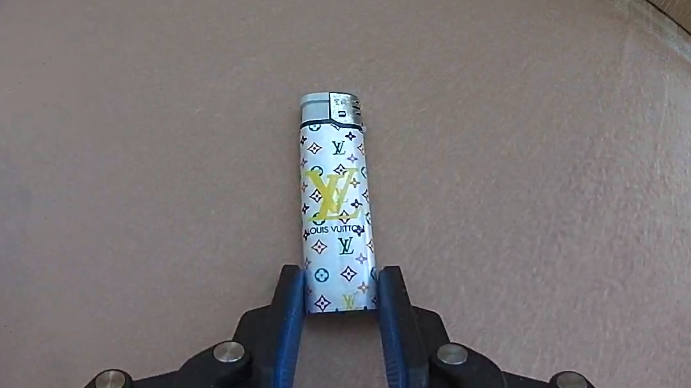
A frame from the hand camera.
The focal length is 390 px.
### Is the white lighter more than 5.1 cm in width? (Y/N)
N

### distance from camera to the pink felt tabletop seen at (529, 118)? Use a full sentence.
By my estimate, the pink felt tabletop is 16 cm from the camera.

